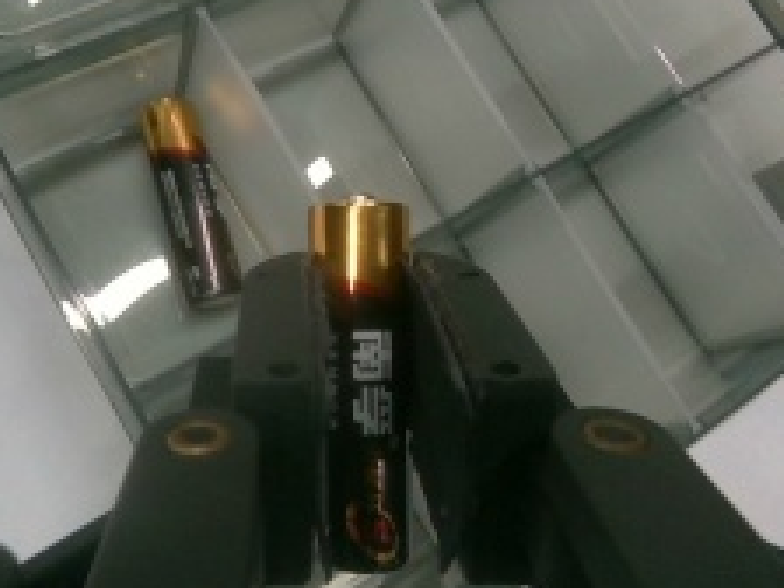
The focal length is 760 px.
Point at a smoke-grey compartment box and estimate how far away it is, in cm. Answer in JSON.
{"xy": [491, 33], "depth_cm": 22.0}
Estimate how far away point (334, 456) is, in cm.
9.1
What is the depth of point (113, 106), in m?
0.184
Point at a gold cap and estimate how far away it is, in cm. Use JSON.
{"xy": [355, 225], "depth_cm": 9.0}
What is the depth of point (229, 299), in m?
0.176
